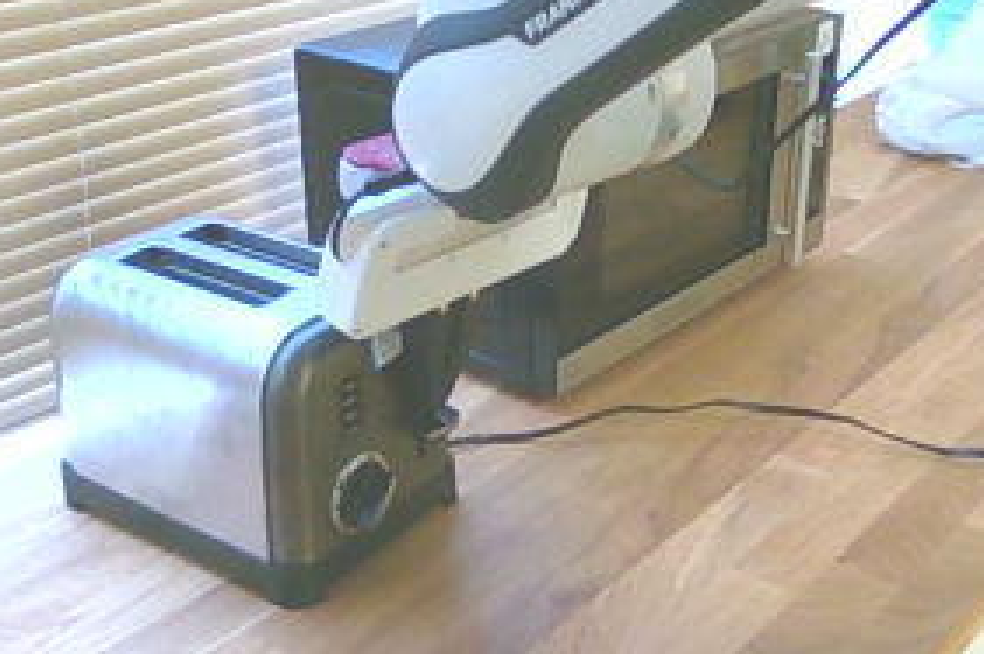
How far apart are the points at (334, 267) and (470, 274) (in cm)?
10.1
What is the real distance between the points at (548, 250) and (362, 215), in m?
0.171
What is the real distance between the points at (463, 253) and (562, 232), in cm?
9.4
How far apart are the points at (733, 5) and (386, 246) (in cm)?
28.7
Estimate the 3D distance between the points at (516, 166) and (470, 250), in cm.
21.1
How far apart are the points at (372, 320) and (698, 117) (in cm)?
22.1
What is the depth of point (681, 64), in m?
0.709
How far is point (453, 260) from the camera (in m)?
0.846
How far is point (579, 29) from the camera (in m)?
0.602
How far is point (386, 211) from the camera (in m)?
0.793
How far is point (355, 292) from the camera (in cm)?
79.4
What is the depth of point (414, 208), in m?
0.802
